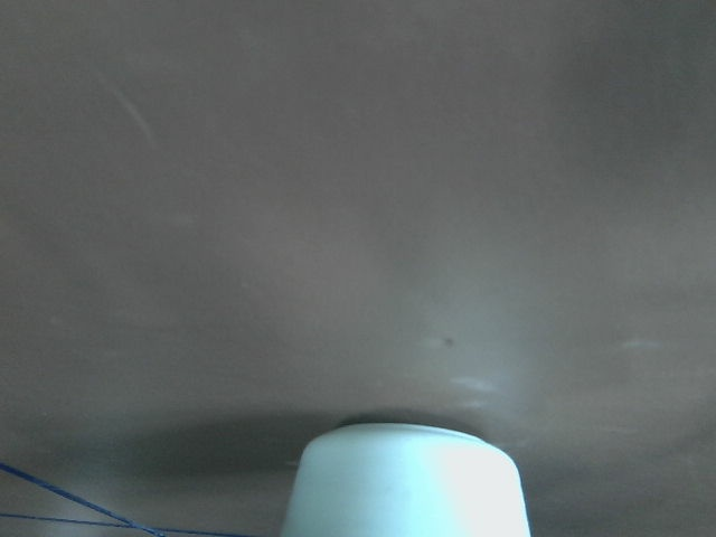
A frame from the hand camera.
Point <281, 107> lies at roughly 6.1cm from the camera.
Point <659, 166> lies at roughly 6.3cm from the camera.
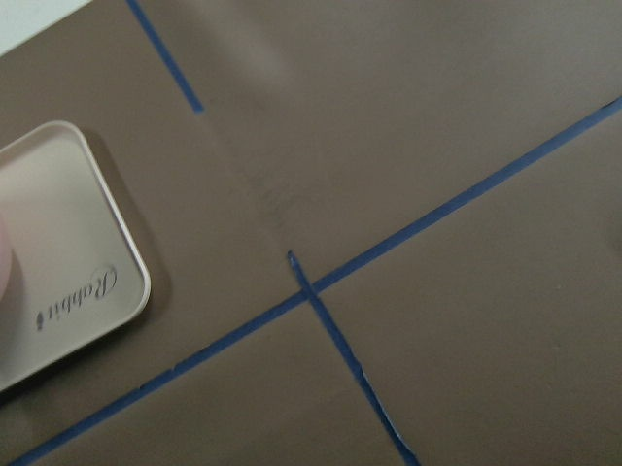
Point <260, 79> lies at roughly 43.6cm from the camera.
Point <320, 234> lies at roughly 39.2cm from the camera.
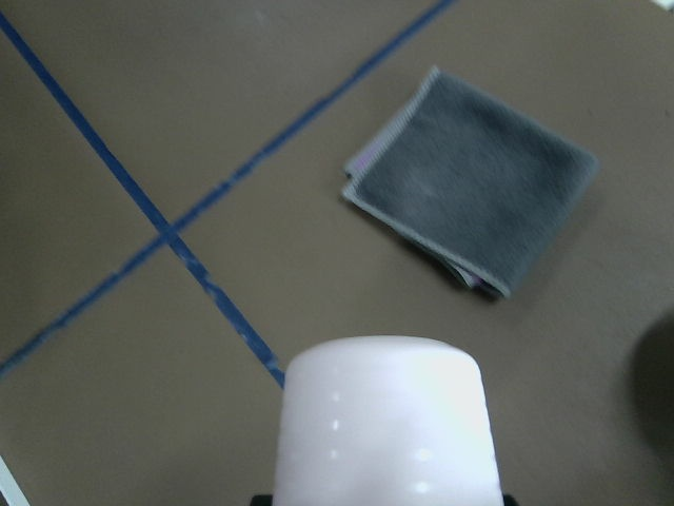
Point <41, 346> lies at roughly 34.6cm from the camera.
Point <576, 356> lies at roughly 29.9cm from the camera.
